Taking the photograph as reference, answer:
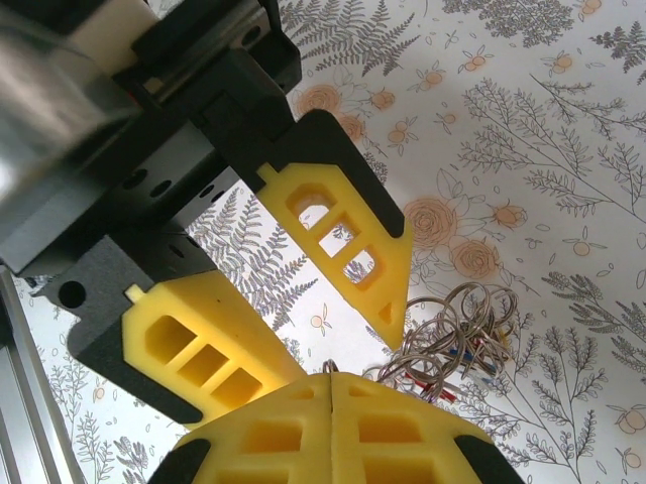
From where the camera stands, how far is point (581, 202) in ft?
0.846

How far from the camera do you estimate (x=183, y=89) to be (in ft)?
0.314

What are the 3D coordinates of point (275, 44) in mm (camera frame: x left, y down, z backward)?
(15, -58, -115)

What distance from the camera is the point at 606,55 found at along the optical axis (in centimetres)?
28.9

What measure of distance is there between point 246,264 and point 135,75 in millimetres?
224

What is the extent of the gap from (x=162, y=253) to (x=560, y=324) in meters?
0.231

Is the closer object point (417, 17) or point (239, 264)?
point (239, 264)

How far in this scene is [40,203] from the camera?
0.086 metres

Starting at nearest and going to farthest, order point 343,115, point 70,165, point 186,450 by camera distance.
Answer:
1. point 186,450
2. point 70,165
3. point 343,115

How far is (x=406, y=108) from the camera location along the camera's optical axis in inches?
12.56

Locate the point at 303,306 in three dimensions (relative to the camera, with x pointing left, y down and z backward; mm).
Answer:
(16, 46, -284)

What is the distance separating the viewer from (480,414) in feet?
0.759

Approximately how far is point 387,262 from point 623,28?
322mm

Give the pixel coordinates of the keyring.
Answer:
(459, 328)

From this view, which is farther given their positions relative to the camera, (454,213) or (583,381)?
(454,213)

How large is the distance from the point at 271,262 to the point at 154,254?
19.6 cm

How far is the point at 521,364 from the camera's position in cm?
23.5

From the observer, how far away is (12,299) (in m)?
0.359
